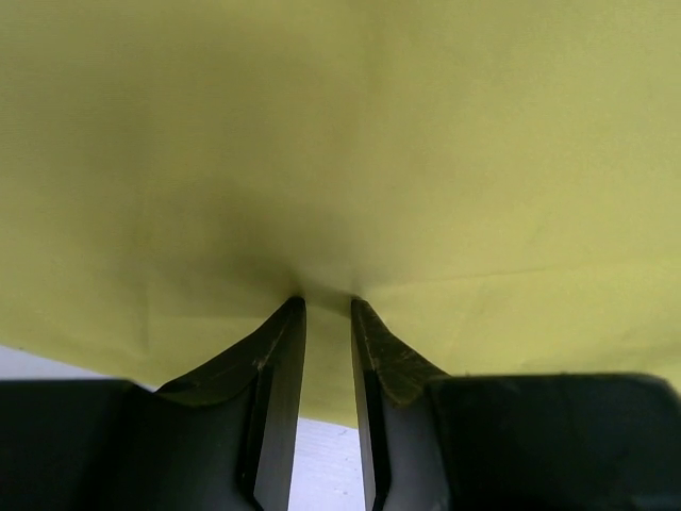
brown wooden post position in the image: Not found
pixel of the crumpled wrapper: No crumpled wrapper in this image
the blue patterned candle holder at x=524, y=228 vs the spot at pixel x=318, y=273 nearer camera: Not in frame
viewer distance to the spot at pixel x=659, y=298: 14.7 cm
farthest of the fabric at x=426, y=160 and the spot at pixel x=316, y=384: The spot at pixel x=316, y=384
